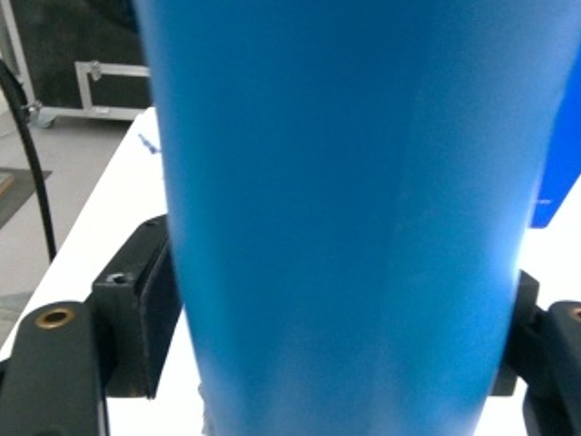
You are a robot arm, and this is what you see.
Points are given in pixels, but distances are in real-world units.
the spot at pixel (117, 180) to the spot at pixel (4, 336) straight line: 0.159 metres.
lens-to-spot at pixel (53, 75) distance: 1.698 metres.
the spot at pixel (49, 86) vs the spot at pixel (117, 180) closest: The spot at pixel (117, 180).
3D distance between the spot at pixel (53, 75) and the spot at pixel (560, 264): 2.006 metres.
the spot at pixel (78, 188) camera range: 1.460 metres.
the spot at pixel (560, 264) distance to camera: 0.310 metres.
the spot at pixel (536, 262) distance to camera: 0.310 metres.
